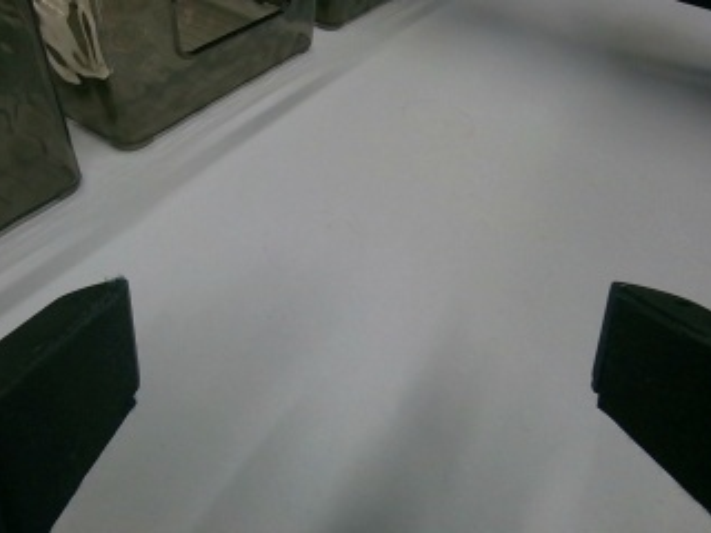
Question: Compute the depth of point (505,198) in camera coordinates. Roughly is fine. Write numbers in words.
Answer: twenty-three centimetres

Question: I want to know how far point (412,500) is from the camera. Roughly is fine. Write numbers in words.
Answer: fourteen centimetres

Question: Camera distance of point (692,92)? Roughly is fine. Write numbers in words.
Answer: thirty-five centimetres

Question: Please compute the straight-line distance between point (276,467) and point (176,347). Roughly is fine. Write numbers in words.
Answer: five centimetres

Question: Camera-to-point (276,467) range? Roughly is fine. Write numbers in words.
Answer: thirteen centimetres

Question: Give me the depth of point (572,385). Roughly is fine. Write numbers in words.
Answer: seventeen centimetres

Question: How far is point (181,85) from where the picture was taken? Roughly is fine. Write numbers in words.
Answer: twenty-one centimetres

